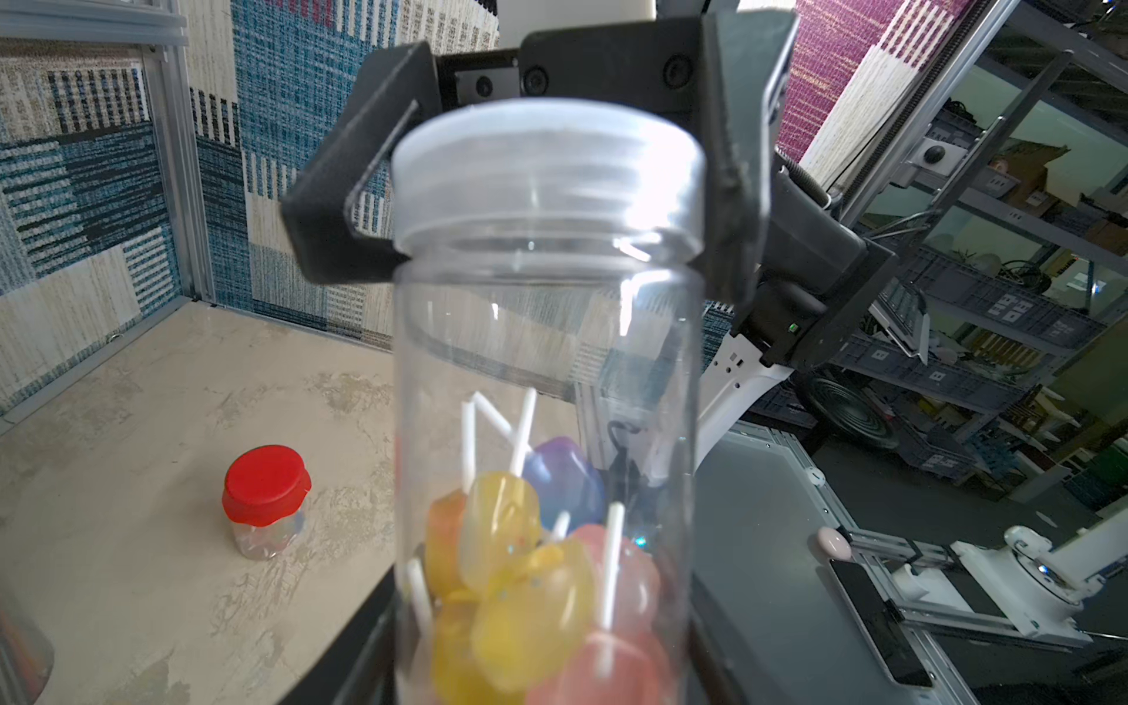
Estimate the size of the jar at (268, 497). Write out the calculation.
Actual span ≈ 10.5 cm
Edges: (252, 449), (285, 547)
Span in pixels = sqrt((285 - 252)^2 + (547 - 449)^2) = 103 px
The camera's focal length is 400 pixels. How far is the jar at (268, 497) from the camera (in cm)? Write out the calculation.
Distance = focal length * actual span / span in pixels = 400 * 10.5 / 103 = 40.8 cm
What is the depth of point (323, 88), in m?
0.547
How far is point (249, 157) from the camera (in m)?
0.599
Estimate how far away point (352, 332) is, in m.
0.748
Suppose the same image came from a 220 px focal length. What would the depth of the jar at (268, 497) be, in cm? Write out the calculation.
Distance = focal length * actual span / span in pixels = 220 * 10.5 / 103 = 22.4 cm
